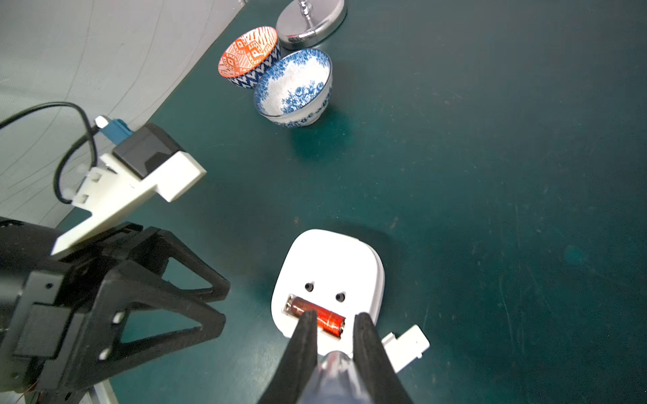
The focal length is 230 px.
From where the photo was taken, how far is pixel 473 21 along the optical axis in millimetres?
340

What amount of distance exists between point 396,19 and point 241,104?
31.7cm

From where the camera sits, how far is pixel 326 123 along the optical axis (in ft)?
1.12

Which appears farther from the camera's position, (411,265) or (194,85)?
(194,85)

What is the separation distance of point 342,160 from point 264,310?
0.631ft

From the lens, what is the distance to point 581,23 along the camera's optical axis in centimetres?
28.2

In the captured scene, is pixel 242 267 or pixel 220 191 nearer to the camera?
pixel 242 267

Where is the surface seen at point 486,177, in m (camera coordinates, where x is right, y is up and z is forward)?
(0.165, 0.020, 0.236)

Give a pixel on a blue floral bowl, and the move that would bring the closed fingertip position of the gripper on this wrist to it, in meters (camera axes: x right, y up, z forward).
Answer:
(294, 87), offset (-0.056, 0.209, 0.251)

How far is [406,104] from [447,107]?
51mm

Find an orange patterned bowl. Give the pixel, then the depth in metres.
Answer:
[248, 52], 0.414 metres

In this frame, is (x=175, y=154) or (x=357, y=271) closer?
(x=175, y=154)

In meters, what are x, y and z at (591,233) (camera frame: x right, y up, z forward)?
(0.222, -0.028, 0.190)

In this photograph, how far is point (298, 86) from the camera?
0.34 meters

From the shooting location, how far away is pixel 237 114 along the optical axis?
428 mm

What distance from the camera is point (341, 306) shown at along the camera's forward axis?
190 mm

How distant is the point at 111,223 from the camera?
0.504 ft

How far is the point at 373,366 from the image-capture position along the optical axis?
64 mm

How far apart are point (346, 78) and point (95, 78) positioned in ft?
1.76
